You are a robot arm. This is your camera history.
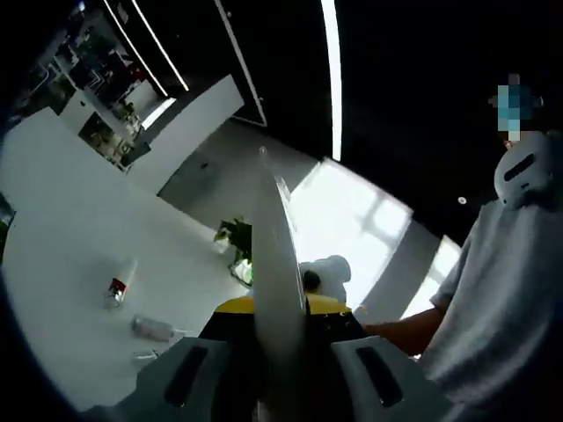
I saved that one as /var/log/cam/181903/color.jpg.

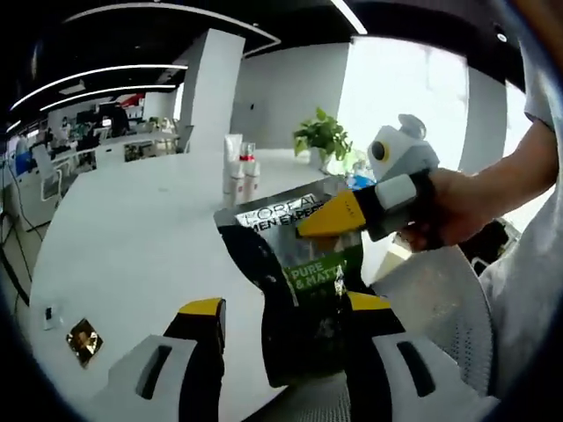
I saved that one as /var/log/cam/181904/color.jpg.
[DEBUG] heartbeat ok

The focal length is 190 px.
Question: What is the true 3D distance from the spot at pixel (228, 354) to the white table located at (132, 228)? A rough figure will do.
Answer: 33 cm

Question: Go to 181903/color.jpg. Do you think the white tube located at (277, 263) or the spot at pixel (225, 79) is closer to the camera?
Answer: the white tube located at (277, 263)

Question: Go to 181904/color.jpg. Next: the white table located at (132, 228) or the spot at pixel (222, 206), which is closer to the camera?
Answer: the white table located at (132, 228)

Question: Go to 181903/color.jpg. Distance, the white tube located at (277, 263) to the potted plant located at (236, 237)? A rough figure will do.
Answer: 107 cm

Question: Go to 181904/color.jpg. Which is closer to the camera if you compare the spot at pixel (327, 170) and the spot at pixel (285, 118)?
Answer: the spot at pixel (327, 170)

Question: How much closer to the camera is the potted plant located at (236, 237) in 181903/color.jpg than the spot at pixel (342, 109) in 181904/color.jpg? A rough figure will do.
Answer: 113 cm

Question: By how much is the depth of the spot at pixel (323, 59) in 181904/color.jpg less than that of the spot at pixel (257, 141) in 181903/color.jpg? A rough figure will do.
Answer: 123 cm

